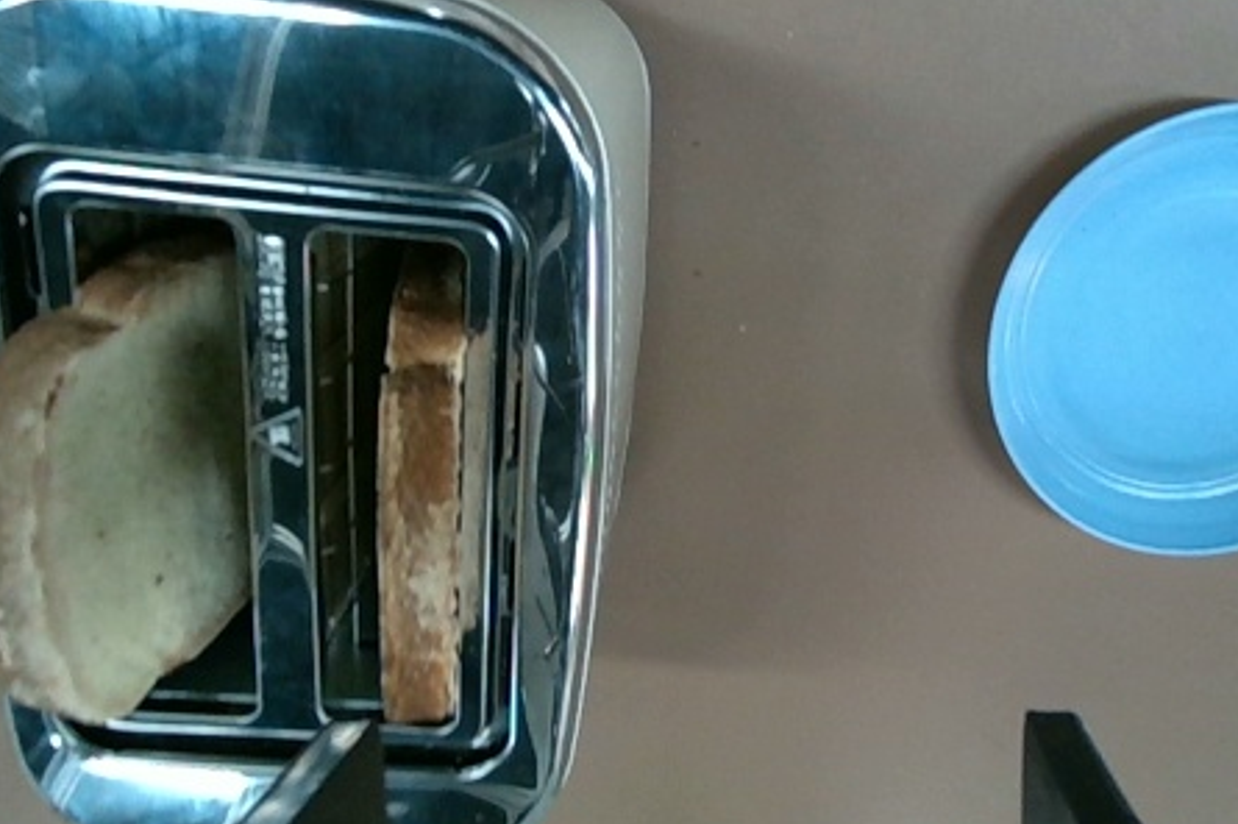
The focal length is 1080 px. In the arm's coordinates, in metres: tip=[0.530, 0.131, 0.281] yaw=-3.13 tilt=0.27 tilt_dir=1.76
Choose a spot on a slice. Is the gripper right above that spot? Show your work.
Slice: pixel (93, 494)
Where the gripper would land: (715, 234)
Gap right in the picture ≈ -0.135 m
Gap up in the picture ≈ 0.004 m
Picture right, in the arm's axes = (cos(yaw), sin(yaw)) = (cos(-3.13), sin(-3.13)) = (-1.000, -0.012)
Picture up, in the arm's axes = (-sin(yaw), cos(yaw)) = (0.012, -1.000)
Move = gap right * picture right + gap up * picture up = -0.135 * (-1.000, -0.012) + 0.004 * (0.012, -1.000) = (0.135, -0.002) m
Target = tip + move = (0.530, 0.131) + (0.135, -0.002) = (0.665, 0.129) m
Length of the move = sqrt(0.135^2 + (-0.002)^2) = 0.135 m
Lined up (within 0.02 m)? 0.135 >= 0.02, so no
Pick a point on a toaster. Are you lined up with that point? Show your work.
Toaster: pixel (335, 104)
Where the gripper would land: (715, 234)
Gap right in the picture ≈ -0.078 m
Gap up in the picture ≈ 0.083 m
Picture right, in the arm's axes = (cos(yaw), sin(yaw)) = (cos(-3.13), sin(-3.13)) = (-1.000, -0.012)
Picture up, in the arm's axes = (-sin(yaw), cos(yaw)) = (0.012, -1.000)
Move = gap right * picture right + gap up * picture up = -0.078 * (-1.000, -0.012) + 0.083 * (0.012, -1.000) = (0.079, -0.082) m
Target = tip + move = (0.530, 0.131) + (0.079, -0.082) = (0.609, 0.049) m
Length of the move = sqrt(0.079^2 + (-0.082)^2) = 0.114 m
Lined up (within 0.02 m)? 0.114 >= 0.02, so no
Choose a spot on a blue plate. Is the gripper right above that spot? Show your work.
Blue plate: pixel (1231, 307)
Where the gripper would land: (715, 234)
Gap right in the picture ≈ 0.218 m
Gap up in the picture ≈ -0.038 m
Picture right, in the arm's axes = (cos(yaw), sin(yaw)) = (cos(-3.13), sin(-3.13)) = (-1.000, -0.012)
Picture up, in the arm's axes = (-sin(yaw), cos(yaw)) = (0.012, -1.000)
Move = gap right * picture right + gap up * picture up = 0.218 * (-1.000, -0.012) + (-0.038) * (0.012, -1.000) = (-0.218, 0.035) m
Target = tip + move = (0.530, 0.131) + (-0.218, 0.035) = (0.312, 0.166) m
Length of the move = sqrt((-0.218)^2 + 0.035^2) = 0.221 m
Lined up (within 0.02 m)? 0.221 >= 0.02, so no
